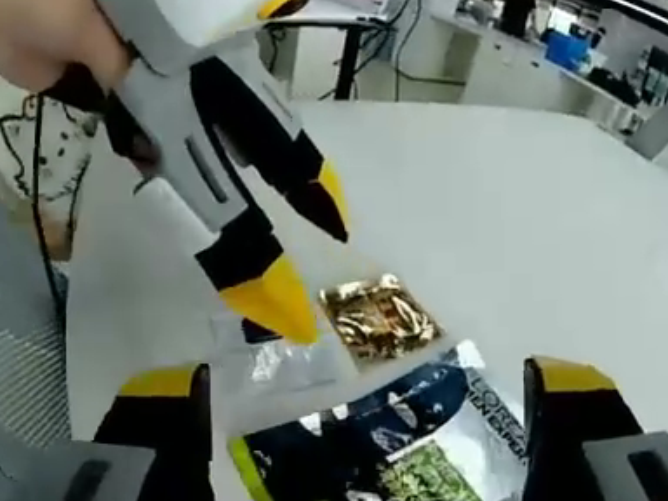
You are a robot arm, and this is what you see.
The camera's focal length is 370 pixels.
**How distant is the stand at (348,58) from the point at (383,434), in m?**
Straight line: 0.744 m.

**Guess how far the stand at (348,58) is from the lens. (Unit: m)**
Depth: 0.718 m.

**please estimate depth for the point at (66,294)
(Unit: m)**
It's 0.206 m away.

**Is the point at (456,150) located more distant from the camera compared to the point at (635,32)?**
No

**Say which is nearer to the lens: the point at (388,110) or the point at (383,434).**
The point at (383,434), it seems.

